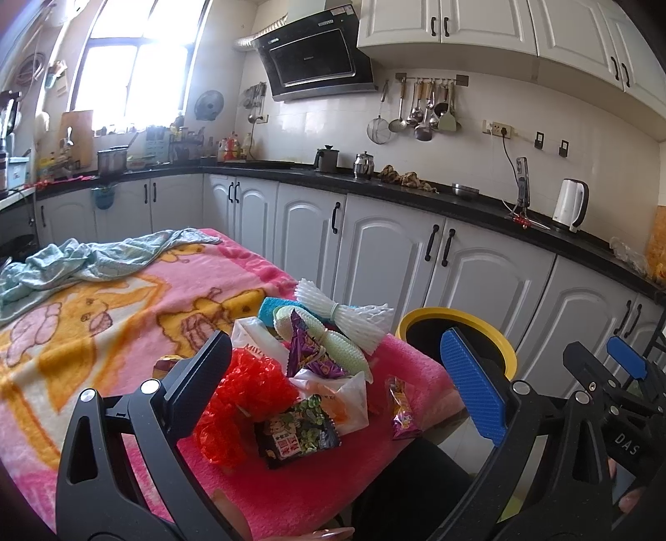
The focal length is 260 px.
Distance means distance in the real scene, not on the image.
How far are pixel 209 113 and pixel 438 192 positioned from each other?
2082mm

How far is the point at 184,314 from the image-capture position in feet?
1.172

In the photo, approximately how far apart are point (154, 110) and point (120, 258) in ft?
6.196

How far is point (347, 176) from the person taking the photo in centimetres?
129.9

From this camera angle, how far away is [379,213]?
914 mm

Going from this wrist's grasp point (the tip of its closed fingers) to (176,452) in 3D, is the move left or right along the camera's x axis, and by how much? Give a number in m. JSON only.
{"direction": "left", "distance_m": 0.039}

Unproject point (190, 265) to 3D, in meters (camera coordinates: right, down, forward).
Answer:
(-0.325, 0.001, 0.522)

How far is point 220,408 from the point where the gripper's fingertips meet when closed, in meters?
0.123

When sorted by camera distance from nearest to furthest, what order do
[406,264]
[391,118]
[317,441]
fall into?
1. [317,441]
2. [406,264]
3. [391,118]

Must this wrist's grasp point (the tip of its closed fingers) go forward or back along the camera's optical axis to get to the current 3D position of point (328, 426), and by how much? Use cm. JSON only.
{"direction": "forward", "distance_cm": 4.9}

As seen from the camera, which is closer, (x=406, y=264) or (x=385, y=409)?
(x=385, y=409)

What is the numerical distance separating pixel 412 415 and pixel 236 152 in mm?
2210

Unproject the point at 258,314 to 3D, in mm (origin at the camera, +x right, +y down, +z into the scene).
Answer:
(-107, 72, 355)

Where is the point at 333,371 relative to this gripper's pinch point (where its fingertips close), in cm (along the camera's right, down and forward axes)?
(0.1, 7.0, 10.7)

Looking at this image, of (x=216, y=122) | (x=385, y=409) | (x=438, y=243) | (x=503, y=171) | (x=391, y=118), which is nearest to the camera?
(x=385, y=409)

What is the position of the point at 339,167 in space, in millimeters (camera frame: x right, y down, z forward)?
(40, -639, 1605)

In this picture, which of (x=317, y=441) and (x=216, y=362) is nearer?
(x=216, y=362)

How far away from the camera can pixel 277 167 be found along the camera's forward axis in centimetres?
145.9

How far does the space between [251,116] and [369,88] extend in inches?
48.99

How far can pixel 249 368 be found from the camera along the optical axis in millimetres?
192

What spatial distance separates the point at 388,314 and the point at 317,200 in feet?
2.755

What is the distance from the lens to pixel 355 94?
1.387m

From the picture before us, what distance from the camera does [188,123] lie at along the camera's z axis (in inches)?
69.55

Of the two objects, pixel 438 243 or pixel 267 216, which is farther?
pixel 267 216

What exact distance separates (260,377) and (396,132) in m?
1.479

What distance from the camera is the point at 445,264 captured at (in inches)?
31.53

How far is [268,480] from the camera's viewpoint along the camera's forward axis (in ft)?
0.516
